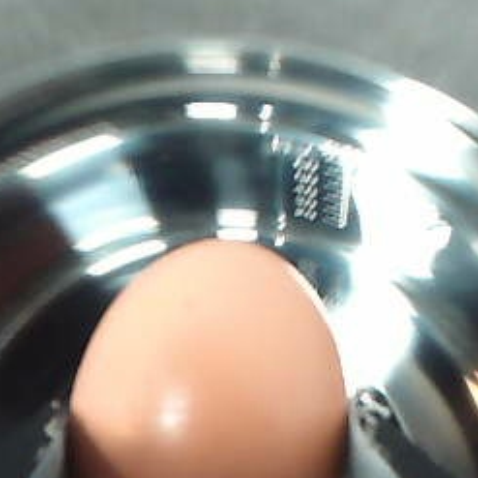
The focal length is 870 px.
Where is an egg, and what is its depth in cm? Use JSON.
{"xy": [206, 436], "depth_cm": 11.0}
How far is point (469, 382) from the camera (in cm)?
25.7
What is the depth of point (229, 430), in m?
0.111
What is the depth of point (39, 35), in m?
0.421
